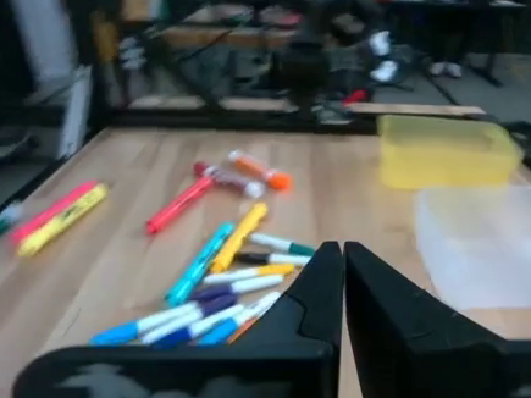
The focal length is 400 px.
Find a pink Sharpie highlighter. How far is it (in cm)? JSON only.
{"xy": [27, 228], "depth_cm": 42.5}
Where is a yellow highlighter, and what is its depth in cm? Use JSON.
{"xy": [222, 260], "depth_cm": 40.0}
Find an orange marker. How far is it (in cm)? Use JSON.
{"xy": [277, 178], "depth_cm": 54.9}
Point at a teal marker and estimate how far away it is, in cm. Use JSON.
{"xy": [180, 293], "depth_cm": 35.7}
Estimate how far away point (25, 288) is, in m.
0.371
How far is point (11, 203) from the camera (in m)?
0.487
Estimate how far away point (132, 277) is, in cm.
39.2
